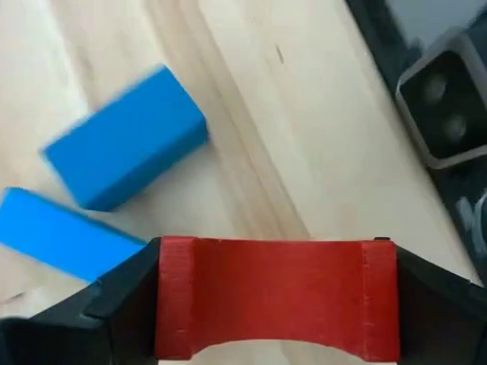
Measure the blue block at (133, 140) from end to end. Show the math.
Real size ~ 6.0 cm
Opposite edges: (66, 188), (192, 99)
Size in pixels = sqrt((192 - 66)**2 + (188 - 99)**2) = 154 px
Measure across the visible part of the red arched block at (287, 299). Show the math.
Real size ~ 6.1 cm
Opposite edges: (159, 298), (398, 300)
Size in pixels = sqrt((398 - 159)**2 + (300 - 298)**2) = 239 px
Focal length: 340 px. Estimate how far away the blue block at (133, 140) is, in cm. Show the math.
Distance from the camera = focal length * real size / size in pixels = 340 * 6.0 / 154 = 13.2 cm
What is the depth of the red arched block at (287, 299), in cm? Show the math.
Distance from the camera = focal length * real size / size in pixels = 340 * 6.1 / 239 = 8.7 cm
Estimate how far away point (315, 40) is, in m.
0.171
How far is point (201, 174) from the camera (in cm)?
16.3
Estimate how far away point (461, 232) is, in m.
0.161
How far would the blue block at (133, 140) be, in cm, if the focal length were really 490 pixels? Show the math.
Distance from the camera = focal length * real size / size in pixels = 490 * 6.0 / 154 = 19.1 cm
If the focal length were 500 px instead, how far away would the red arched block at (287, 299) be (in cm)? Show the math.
Distance from the camera = focal length * real size / size in pixels = 500 * 6.1 / 239 = 12.8 cm
